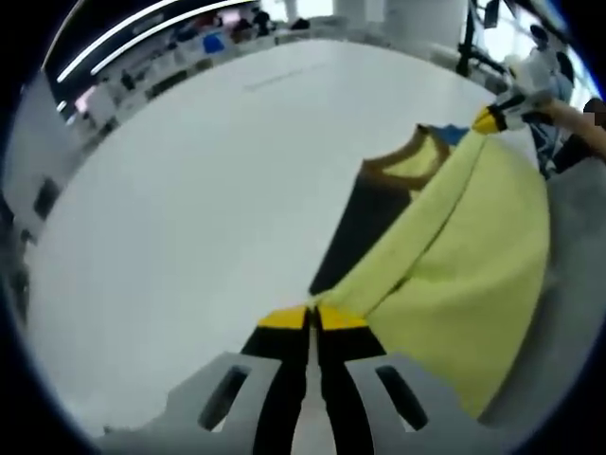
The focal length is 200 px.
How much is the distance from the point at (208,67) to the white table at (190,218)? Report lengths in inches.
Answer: The white table at (190,218) lies at a distance from the point at (208,67) of about 98.2 in.
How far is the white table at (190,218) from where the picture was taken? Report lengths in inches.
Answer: From where the picture was taken, the white table at (190,218) is about 7.0 in away.
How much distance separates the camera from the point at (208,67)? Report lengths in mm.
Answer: The point at (208,67) sits 1587 mm from the camera.
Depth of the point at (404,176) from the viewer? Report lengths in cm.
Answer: From the viewpoint of this photo, the point at (404,176) is 17.8 cm away.
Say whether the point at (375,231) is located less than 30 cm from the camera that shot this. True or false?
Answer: True
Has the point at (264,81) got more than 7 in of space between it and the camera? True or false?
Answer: True
